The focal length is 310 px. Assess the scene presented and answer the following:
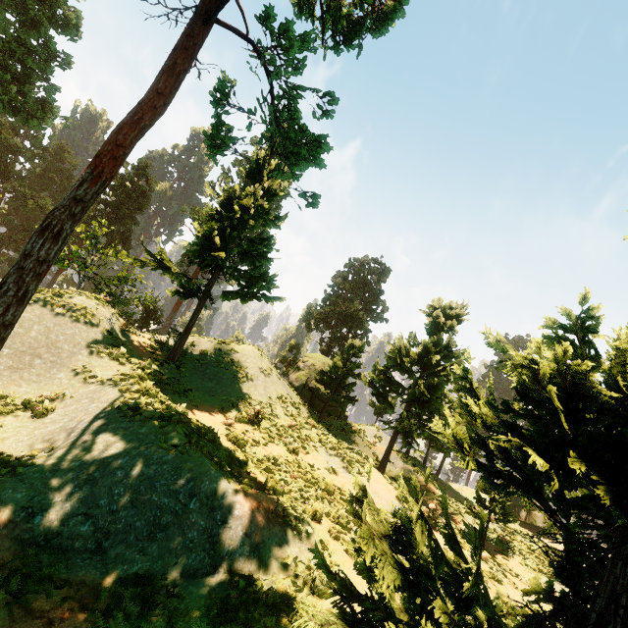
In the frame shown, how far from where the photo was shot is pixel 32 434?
877 cm

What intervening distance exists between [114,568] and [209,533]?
1.79 meters

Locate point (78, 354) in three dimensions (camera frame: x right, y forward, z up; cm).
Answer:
(-895, 1195, -155)

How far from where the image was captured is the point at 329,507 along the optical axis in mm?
10227

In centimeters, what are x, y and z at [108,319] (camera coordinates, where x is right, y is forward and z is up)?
(-918, 1402, -24)

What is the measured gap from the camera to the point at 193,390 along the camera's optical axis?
1437cm

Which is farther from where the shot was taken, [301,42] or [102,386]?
[102,386]

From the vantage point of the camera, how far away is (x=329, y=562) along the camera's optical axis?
7500mm

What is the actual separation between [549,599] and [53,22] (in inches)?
1695

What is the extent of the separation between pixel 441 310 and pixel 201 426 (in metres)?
14.2

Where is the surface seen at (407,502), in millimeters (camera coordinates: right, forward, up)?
(3747, 12555, -7552)

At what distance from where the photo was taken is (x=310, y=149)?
9820mm

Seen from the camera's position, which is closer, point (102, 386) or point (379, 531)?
point (379, 531)

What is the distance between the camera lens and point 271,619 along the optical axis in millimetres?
5676

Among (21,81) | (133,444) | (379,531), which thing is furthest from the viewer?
(21,81)

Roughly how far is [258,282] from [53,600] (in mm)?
12753

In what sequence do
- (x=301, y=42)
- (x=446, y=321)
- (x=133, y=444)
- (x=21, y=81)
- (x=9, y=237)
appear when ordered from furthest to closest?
(x=9, y=237), (x=21, y=81), (x=446, y=321), (x=301, y=42), (x=133, y=444)

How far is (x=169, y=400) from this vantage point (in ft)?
36.7

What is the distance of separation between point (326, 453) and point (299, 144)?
42.0ft

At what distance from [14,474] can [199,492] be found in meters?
3.96

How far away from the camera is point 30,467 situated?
7133 millimetres

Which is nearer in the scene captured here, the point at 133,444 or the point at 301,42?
the point at 133,444

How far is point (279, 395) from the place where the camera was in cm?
1727
